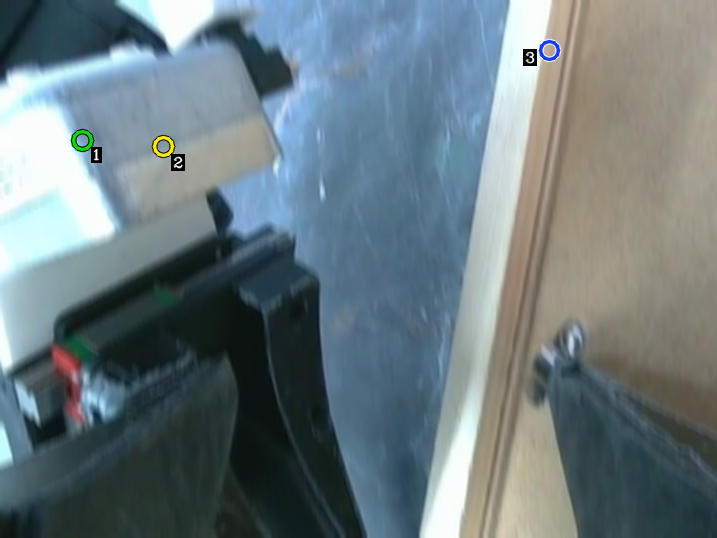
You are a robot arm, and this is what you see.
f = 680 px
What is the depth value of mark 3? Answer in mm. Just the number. 170
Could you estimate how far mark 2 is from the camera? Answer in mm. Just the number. 115
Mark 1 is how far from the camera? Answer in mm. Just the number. 108
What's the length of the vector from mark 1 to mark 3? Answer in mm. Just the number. 116
